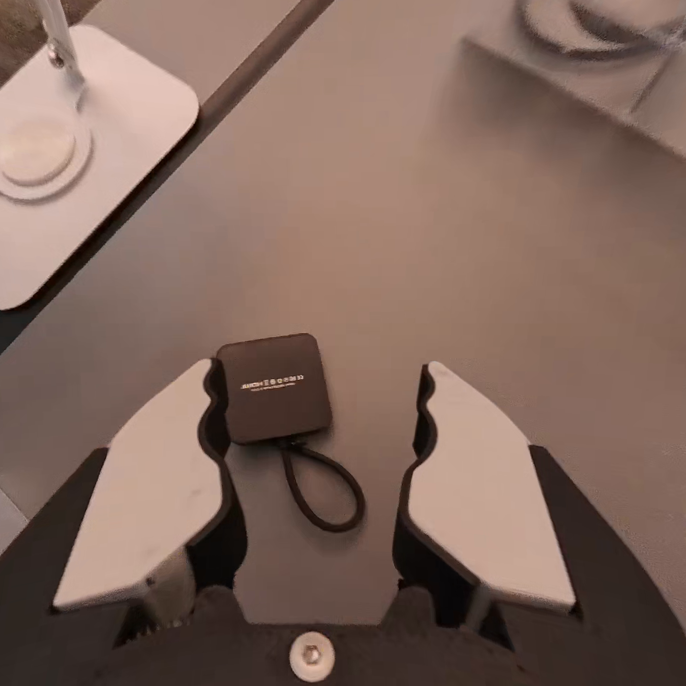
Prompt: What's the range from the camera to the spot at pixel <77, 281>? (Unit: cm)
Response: 27.6 cm

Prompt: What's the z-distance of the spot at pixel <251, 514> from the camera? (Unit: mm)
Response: 216 mm

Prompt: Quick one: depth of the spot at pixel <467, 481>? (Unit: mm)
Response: 80 mm

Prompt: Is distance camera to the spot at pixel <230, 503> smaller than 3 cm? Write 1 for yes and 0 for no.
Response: 0

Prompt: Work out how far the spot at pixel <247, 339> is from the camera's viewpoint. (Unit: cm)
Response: 25.3 cm

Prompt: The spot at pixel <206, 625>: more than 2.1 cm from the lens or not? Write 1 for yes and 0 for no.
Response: 1

